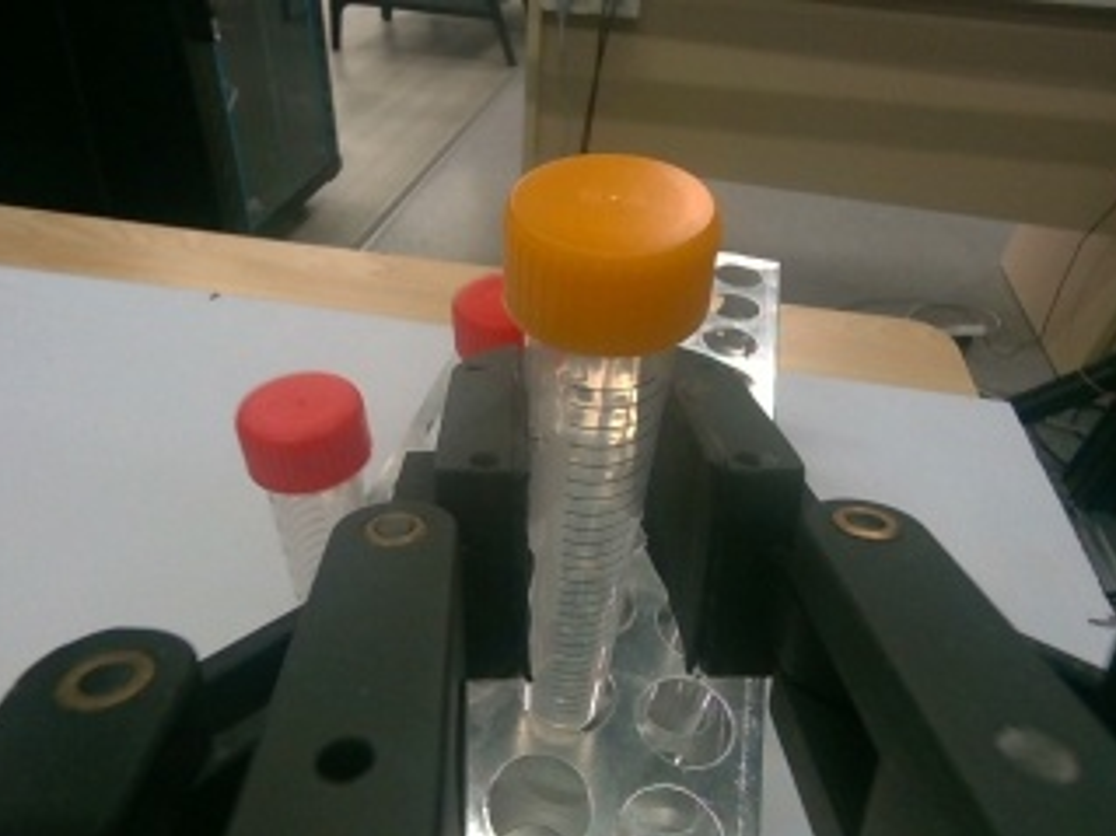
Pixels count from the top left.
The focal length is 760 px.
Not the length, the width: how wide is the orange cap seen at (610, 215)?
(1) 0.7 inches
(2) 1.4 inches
1
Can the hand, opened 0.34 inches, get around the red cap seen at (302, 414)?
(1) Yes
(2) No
2
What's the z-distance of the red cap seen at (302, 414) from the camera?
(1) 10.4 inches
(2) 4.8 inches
2
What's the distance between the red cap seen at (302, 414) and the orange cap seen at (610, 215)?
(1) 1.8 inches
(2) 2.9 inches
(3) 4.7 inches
2
